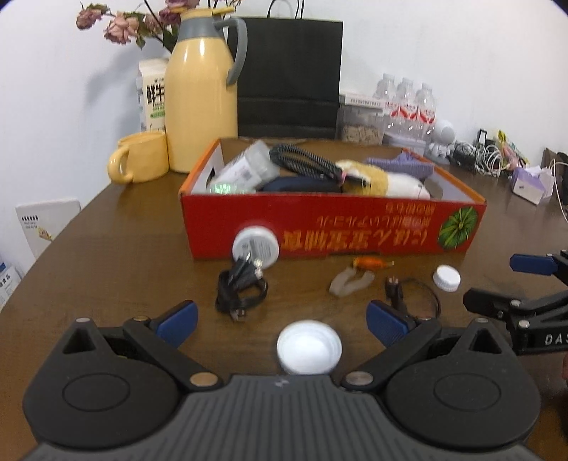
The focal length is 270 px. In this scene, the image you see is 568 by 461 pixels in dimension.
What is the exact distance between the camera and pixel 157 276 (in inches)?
8.88

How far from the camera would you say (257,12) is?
0.485 meters

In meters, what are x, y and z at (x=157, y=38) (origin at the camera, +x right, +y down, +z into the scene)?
(-0.267, -0.425, 0.400)

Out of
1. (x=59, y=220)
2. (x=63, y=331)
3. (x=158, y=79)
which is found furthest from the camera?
(x=59, y=220)

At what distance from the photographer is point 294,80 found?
50.6 centimetres

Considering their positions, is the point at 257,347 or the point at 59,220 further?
the point at 59,220

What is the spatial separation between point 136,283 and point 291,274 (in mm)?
145

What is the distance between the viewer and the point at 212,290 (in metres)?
0.216

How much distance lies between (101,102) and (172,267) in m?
0.676

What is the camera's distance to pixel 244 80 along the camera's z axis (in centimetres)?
50.3

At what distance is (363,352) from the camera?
16.9 centimetres

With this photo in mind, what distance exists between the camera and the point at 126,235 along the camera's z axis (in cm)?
28.0

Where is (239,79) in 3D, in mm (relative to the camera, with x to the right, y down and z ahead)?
(-93, -344, 500)

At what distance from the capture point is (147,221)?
310 mm

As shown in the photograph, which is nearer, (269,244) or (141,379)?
(141,379)

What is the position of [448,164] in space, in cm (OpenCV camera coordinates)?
(50.3, -22.1, 66.8)

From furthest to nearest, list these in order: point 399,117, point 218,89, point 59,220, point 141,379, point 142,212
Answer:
point 59,220
point 399,117
point 218,89
point 142,212
point 141,379

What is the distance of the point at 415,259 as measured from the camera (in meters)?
0.260

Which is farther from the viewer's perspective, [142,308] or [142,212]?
[142,212]

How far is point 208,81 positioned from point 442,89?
68.2cm

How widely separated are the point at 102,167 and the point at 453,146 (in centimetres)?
109.8

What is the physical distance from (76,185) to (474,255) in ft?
3.434

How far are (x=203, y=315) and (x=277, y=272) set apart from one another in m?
0.078
